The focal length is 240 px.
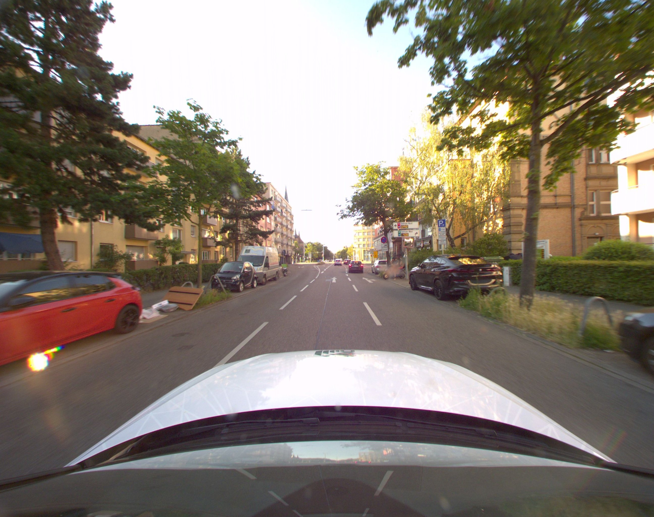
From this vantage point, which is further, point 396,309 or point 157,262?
point 157,262

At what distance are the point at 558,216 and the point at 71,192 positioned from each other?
29.0 meters

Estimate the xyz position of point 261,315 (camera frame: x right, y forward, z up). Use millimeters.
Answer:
(-1968, 6844, -1618)

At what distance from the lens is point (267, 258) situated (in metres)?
17.0

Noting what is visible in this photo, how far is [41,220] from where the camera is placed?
9.15m

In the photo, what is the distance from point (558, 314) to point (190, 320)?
8907 mm

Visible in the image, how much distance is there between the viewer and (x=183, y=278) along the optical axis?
49.0 ft

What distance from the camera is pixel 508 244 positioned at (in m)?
18.6

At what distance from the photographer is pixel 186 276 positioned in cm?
1504

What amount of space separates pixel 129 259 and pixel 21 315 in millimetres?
17516

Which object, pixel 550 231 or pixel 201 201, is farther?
pixel 550 231

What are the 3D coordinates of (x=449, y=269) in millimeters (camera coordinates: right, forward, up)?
(4074, 8446, -411)

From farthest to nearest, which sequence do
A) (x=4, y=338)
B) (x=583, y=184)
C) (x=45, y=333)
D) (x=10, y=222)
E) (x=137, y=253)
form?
(x=137, y=253)
(x=583, y=184)
(x=10, y=222)
(x=45, y=333)
(x=4, y=338)

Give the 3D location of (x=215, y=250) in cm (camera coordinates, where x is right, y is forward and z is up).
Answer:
(-1592, 3355, 88)

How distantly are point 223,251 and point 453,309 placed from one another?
35910 millimetres

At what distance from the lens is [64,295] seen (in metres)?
4.68

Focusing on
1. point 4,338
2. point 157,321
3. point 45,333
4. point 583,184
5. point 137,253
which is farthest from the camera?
point 137,253

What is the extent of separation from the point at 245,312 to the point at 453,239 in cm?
2006

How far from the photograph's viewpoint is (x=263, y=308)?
7.91 meters

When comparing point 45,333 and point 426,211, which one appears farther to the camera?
point 426,211

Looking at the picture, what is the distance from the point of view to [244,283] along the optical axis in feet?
41.9

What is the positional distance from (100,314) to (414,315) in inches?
276

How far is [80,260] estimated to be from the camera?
1583cm
